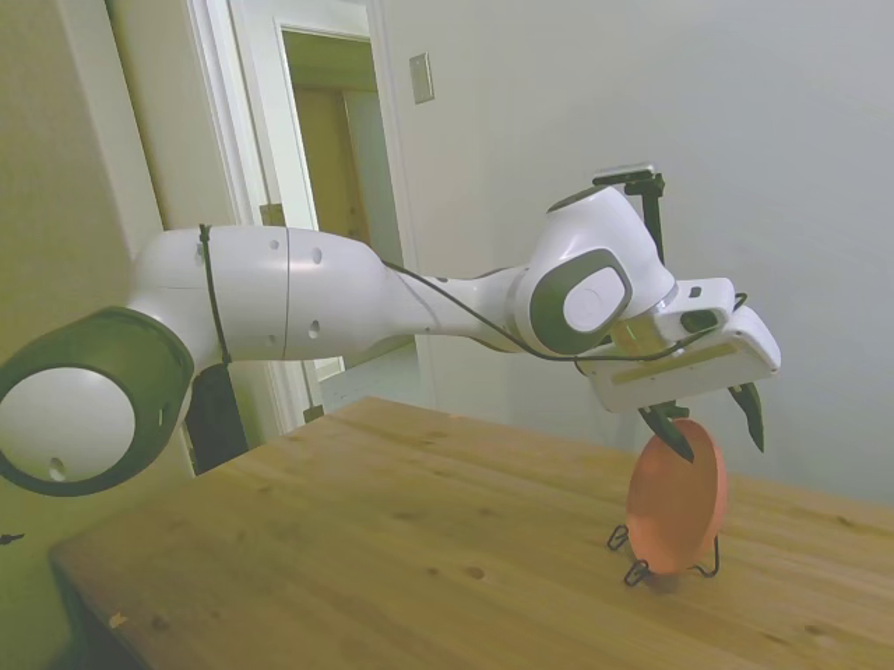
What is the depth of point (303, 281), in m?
0.402
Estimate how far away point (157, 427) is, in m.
0.344
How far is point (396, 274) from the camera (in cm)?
54.3
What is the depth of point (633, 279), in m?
0.533
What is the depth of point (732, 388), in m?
0.576
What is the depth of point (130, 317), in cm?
35.4
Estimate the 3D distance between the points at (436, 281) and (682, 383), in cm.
28.7
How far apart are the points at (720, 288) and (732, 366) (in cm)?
8.1
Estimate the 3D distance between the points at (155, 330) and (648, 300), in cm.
43.0
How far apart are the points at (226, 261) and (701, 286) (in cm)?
44.5
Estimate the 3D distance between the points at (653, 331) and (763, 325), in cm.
10.5
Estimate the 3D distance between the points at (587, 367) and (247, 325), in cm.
39.4
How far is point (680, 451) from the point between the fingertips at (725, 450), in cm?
4.8
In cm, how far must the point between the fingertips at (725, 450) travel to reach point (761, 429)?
6.0
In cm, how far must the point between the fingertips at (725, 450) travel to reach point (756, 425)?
6.2
